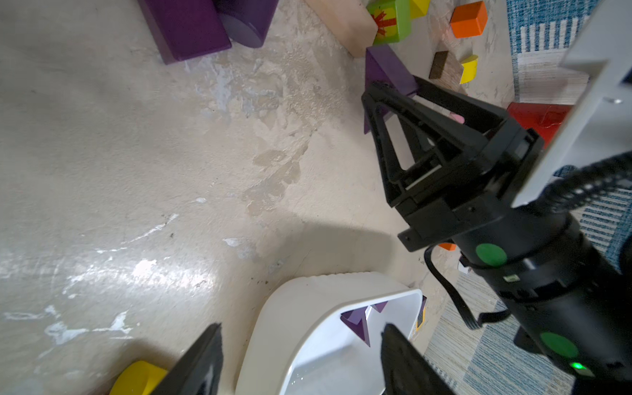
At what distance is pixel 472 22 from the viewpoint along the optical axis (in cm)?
29.0

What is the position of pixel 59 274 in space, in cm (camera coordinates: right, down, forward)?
(-13.5, 3.8, 11.9)

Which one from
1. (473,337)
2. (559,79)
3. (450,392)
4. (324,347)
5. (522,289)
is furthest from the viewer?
(473,337)

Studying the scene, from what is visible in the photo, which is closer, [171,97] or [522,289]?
[171,97]

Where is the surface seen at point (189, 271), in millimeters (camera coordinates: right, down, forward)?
(-90, 49, 167)

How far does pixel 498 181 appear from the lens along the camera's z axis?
13.3cm

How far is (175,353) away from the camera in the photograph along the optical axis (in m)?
0.178

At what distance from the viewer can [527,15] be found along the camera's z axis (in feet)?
1.498

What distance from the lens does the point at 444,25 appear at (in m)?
0.296

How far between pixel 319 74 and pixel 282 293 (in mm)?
179

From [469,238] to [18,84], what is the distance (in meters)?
0.238

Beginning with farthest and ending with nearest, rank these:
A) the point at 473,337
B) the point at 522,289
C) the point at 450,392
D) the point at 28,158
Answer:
1. the point at 473,337
2. the point at 522,289
3. the point at 28,158
4. the point at 450,392

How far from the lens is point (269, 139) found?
0.180m

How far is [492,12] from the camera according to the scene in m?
0.375

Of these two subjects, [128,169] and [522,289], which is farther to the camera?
[522,289]

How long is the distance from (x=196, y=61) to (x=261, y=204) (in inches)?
3.93

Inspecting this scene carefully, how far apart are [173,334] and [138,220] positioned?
0.293 ft

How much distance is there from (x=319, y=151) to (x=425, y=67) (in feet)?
0.596

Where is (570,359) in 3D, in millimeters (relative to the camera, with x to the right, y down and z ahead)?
(145, 87, 147)

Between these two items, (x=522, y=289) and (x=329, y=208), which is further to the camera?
(x=329, y=208)

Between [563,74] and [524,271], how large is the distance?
0.636 meters

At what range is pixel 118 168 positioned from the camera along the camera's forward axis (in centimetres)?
12.3

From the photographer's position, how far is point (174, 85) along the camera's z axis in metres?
0.130
